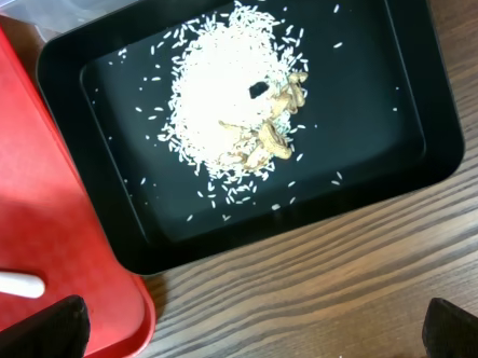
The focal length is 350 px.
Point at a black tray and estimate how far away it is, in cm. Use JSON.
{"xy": [392, 149], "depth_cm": 27.9}
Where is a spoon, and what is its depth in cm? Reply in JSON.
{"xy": [17, 284], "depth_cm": 31.5}
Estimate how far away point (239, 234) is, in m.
0.291
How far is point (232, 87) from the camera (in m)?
0.273
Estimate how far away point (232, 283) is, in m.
0.311
